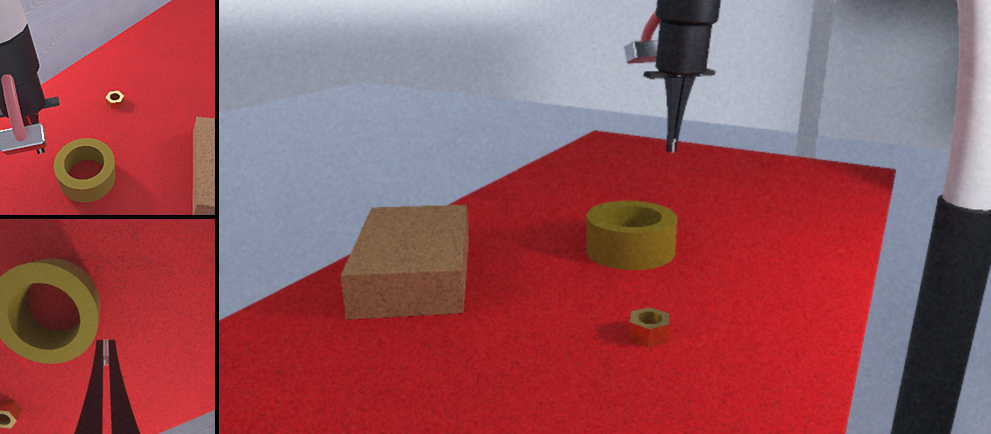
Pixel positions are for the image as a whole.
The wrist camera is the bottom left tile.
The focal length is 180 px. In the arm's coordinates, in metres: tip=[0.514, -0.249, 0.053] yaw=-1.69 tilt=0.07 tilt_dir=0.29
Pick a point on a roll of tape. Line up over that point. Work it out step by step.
Roll of tape: pixel (26, 327)
Where the gripper would land: (107, 294)
Error right in the picture: about -0.098 m
Error up in the picture: about -0.033 m
Picture right, in the arm's axes = (cos(yaw), sin(yaw)) = (cos(-1.69), sin(-1.69)) = (-0.119, -0.993)
Picture up, in the arm's axes = (-sin(yaw), cos(yaw)) = (0.993, -0.119)
Move = error right * picture right + error up * picture up = -0.098 * (-0.119, -0.993) + (-0.033) * (0.993, -0.119) = (-0.021, 0.101) m
New position = tip + move = (0.514, -0.249) + (-0.021, 0.101) = (0.493, -0.148) m
Distance to move = sqrt((-0.021)^2 + 0.101^2) = 0.103 m
Already lined up (within 0.02 m)? 0.103 >= 0.02, so no
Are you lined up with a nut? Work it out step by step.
Nut: pixel (6, 409)
Where the gripper would land: (107, 294)
Error right in the picture: about -0.159 m
Error up in the picture: about -0.179 m
Picture right, in the arm's axes = (cos(yaw), sin(yaw)) = (cos(-1.69), sin(-1.69)) = (-0.119, -0.993)
Picture up, in the arm's axes = (-sin(yaw), cos(yaw)) = (0.993, -0.119)
Move = error right * picture right + error up * picture up = -0.159 * (-0.119, -0.993) + (-0.179) * (0.993, -0.119) = (-0.159, 0.179) m
New position = tip + move = (0.514, -0.249) + (-0.159, 0.179) = (0.355, -0.070) m
Distance to move = sqrt((-0.159)^2 + 0.179^2) = 0.239 m
Lined up (within 0.02 m)? 0.239 >= 0.02, so no
